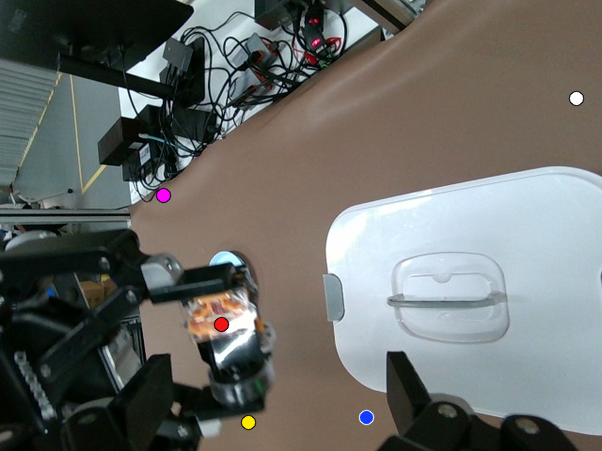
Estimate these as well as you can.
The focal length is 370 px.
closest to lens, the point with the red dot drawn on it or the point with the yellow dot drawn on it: The point with the red dot drawn on it.
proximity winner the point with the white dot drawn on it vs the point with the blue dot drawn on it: The point with the white dot drawn on it.
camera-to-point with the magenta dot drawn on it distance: 115.6 cm.
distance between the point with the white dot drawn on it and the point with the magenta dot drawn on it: 106.0 cm.
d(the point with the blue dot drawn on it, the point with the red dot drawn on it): 54.0 cm.
